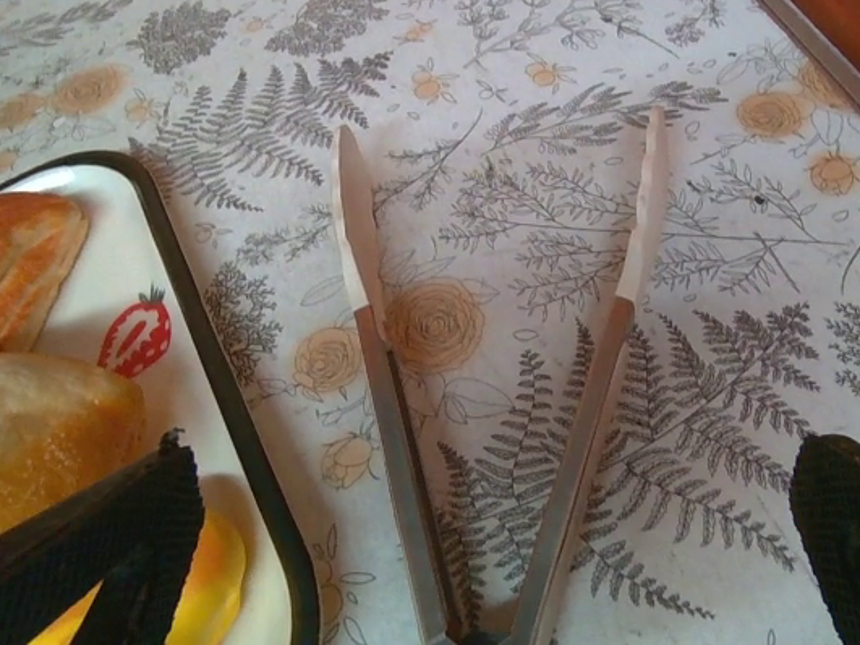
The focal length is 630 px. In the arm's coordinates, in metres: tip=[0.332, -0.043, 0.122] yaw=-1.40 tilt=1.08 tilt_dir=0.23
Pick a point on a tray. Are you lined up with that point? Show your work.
Tray: pixel (208, 354)
Going straight down, the gripper lands at: (533, 580)
Offset right in the picture ≈ -0.113 m
Offset up in the picture ≈ 0.074 m
Picture right, in the arm's axes = (cos(yaw), sin(yaw)) = (cos(-1.40), sin(-1.40)) = (0.170, -0.985)
Picture up, in the arm's axes = (-sin(yaw), cos(yaw)) = (0.985, 0.170)
Move = offset right * picture right + offset up * picture up = -0.113 * (0.170, -0.985) + 0.074 * (0.985, 0.170) = (0.054, 0.124) m
Target = tip + move = (0.332, -0.043) + (0.054, 0.124) = (0.386, 0.081) m
Length of the move = sqrt(0.054^2 + 0.124^2) = 0.135 m
Lined up (within 0.02 m)? 0.135 >= 0.02, so no
